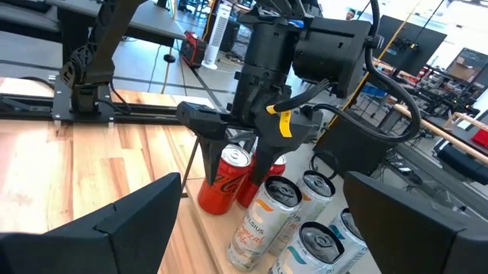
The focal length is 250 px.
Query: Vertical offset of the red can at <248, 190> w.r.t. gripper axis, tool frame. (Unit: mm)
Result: 199 down
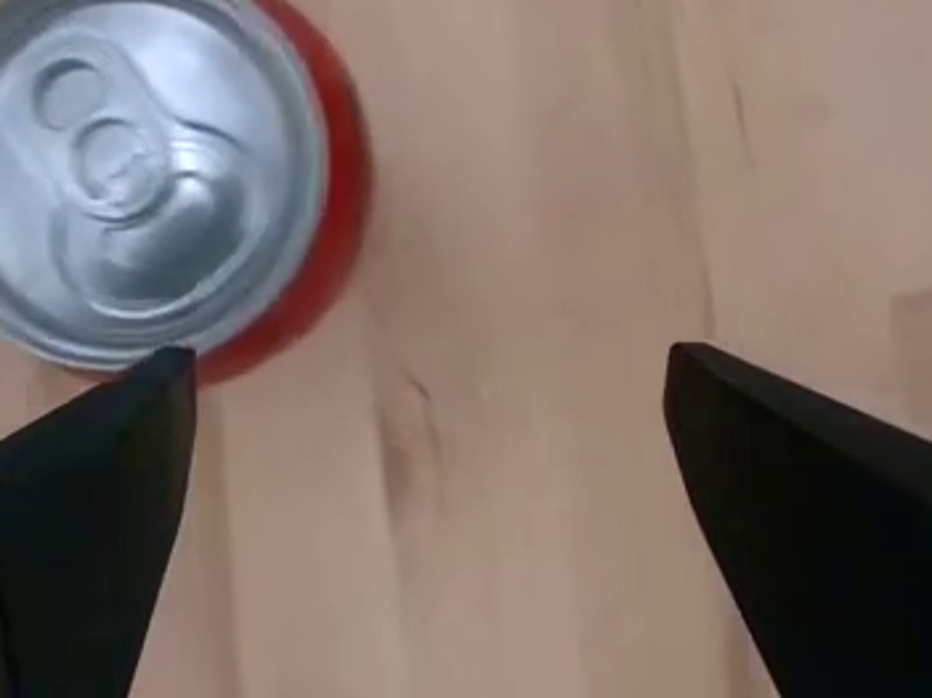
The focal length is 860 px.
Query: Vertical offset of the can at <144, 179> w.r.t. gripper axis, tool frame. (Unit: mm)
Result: 21 up
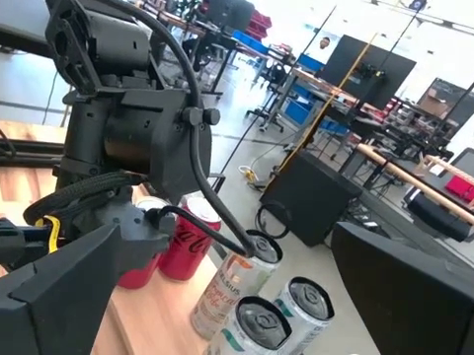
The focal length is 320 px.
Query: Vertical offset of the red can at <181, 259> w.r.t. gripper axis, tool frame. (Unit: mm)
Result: 214 down
